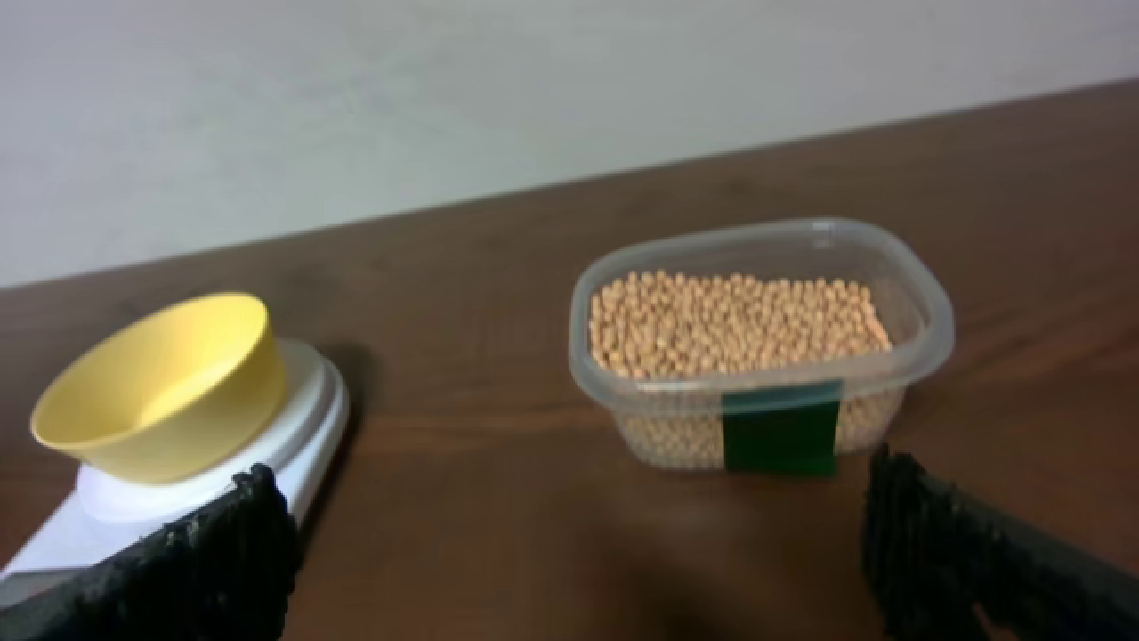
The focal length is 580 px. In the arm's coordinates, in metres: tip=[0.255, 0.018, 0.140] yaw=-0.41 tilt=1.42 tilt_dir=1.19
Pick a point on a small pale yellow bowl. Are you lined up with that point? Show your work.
Small pale yellow bowl: at (200, 346)
Spot straight below the gripper: below the image
Gap right in the image ~ -0.246 m
Gap up in the image ~ 0.222 m
Image right, in the arm's axes = (cos(yaw), sin(yaw)) = (cos(-0.41), sin(-0.41)) = (0.917, -0.399)
Image up, in the arm's axes = (-sin(yaw), cos(yaw)) = (0.399, 0.917)
Move = gap right * image right + gap up * image up = -0.246 * (0.917, -0.399) + 0.222 * (0.399, 0.917) = (-0.137, 0.302) m
Goal = tip + move = (0.255, 0.018) + (-0.137, 0.302) = (0.118, 0.320) m
Length of the move = sqrt((-0.137)**2 + 0.302**2) = 0.332 m
Lined up (within 0.02 m)? 0.332 >= 0.02, so no
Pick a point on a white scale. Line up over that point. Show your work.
White scale: at (113, 510)
Spot straight below the gripper: below the image
Gap right in the image ~ -0.265 m
Gap up in the image ~ 0.131 m
Image right, in the arm's axes = (cos(yaw), sin(yaw)) = (cos(-0.41), sin(-0.41)) = (0.917, -0.399)
Image up, in the arm's axes = (-sin(yaw), cos(yaw)) = (0.399, 0.917)
Move = gap right * image right + gap up * image up = -0.265 * (0.917, -0.399) + 0.131 * (0.399, 0.917) = (-0.191, 0.226) m
Goal = tip + move = (0.255, 0.018) + (-0.191, 0.226) = (0.064, 0.244) m
Length of the move = sqrt((-0.191)**2 + 0.226**2) = 0.296 m
Lined up before moving (within 0.02 m)? 0.296 >= 0.02, so no
